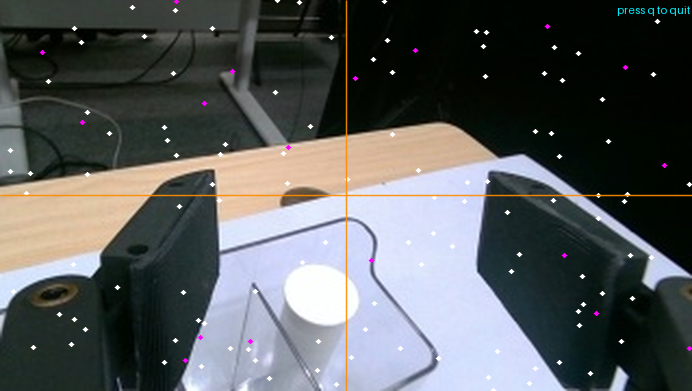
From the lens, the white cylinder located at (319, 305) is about 6 inches away.
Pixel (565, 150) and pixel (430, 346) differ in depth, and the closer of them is pixel (430, 346).
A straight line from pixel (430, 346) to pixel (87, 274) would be 8 inches long.
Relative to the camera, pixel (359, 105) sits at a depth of 55 inches.
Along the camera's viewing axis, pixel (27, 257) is 11 inches out.
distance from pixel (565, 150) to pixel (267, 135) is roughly 36 inches
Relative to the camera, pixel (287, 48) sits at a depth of 87 inches.
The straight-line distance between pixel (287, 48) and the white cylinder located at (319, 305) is 87 inches.
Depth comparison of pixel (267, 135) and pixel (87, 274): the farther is pixel (267, 135).
